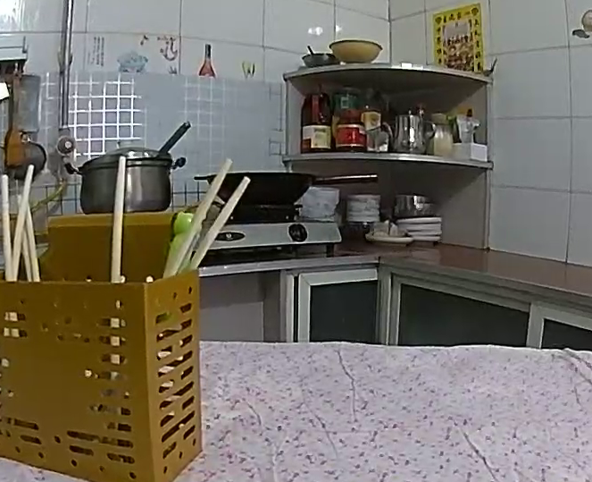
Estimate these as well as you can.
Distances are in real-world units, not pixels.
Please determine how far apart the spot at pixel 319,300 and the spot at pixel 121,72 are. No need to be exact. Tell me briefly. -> Around 1.0 m.
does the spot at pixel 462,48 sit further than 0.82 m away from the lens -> yes
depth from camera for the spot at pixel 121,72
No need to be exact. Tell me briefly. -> 1.7 m, roughly.
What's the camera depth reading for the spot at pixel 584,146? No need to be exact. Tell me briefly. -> Roughly 1.6 m.
